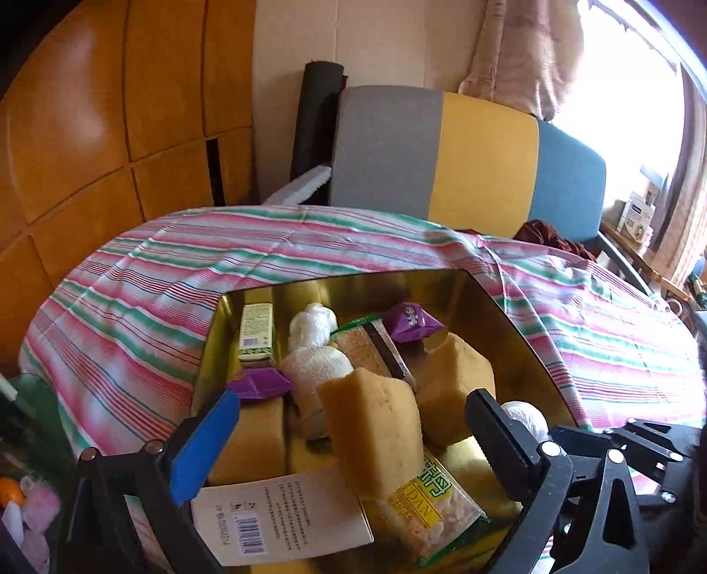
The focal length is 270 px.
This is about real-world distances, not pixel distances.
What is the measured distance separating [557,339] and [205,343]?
1.316 feet

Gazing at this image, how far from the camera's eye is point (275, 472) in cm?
14.5

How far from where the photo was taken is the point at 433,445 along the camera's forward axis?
0.193 metres

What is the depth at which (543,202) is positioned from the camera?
2.483ft

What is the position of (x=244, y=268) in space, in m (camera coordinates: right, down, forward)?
(-0.156, -0.060, 0.374)

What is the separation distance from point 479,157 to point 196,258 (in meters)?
0.903

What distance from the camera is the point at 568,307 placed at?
0.327 meters

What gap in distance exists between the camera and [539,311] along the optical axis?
32.2cm

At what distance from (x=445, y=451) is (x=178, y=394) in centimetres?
24.7

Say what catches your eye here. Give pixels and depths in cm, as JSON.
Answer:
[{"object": "gold tin", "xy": [508, 353], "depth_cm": 23.3}, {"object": "striped tablecloth", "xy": [146, 300], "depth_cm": 31.2}, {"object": "yellow sponge", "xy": [376, 433], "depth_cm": 11.9}]

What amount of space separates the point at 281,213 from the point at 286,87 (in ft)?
3.193

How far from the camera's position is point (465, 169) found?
2.594 ft

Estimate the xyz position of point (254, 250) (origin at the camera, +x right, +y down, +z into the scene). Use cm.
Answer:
(-15.7, -9.5, 41.4)

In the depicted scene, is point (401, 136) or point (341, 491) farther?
point (401, 136)

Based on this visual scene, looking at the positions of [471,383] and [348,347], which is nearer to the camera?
[471,383]

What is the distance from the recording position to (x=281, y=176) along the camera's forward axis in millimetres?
1234

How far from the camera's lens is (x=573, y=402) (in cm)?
19.7

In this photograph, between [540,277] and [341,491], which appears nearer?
[341,491]
